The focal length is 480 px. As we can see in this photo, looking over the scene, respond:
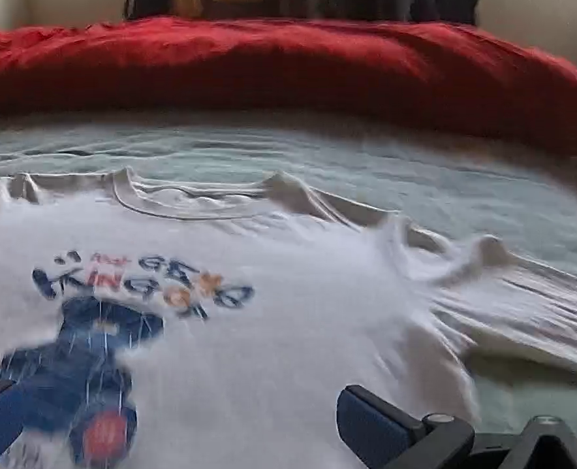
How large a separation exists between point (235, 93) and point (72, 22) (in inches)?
82.96

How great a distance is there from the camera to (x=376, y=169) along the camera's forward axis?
54.0 cm

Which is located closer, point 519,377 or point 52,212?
point 519,377

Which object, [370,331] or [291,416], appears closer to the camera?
[291,416]

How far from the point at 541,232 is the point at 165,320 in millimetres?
378

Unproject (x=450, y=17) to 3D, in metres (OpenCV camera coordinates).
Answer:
(0.704, -0.885, 1.791)

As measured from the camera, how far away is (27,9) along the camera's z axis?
2230 millimetres

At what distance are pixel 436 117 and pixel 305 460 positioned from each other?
61.1 cm

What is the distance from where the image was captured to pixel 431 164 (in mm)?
583

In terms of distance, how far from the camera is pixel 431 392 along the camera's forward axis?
9.67 inches

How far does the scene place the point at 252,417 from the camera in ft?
0.727

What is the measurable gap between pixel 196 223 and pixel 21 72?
1.813 feet

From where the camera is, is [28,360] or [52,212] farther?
[52,212]

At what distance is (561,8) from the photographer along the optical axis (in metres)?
2.022

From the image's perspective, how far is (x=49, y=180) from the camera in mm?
438

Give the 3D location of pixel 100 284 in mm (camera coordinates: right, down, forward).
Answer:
(-122, 32, 298)

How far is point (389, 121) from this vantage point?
2.335 ft
